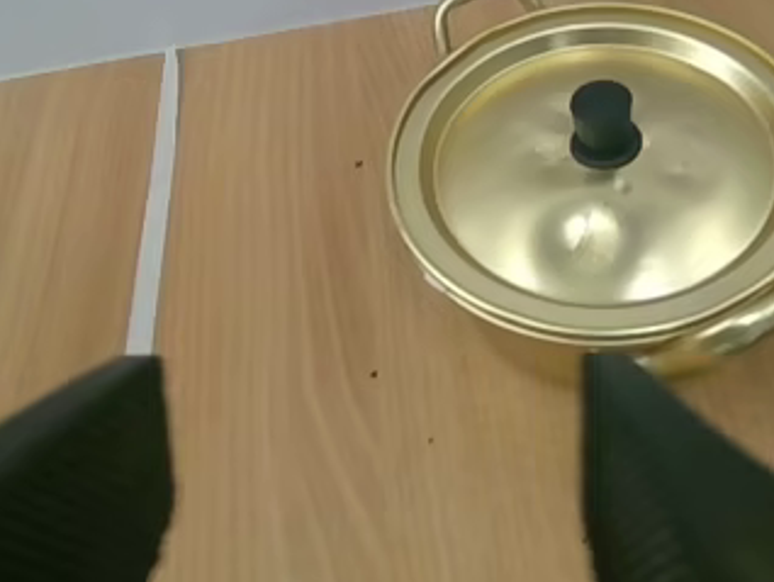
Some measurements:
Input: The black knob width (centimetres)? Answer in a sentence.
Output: The width across the black knob works out to 2.4 centimetres.
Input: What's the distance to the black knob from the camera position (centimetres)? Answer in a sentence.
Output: In camera coordinates, the black knob has a depth of 34.7 centimetres.
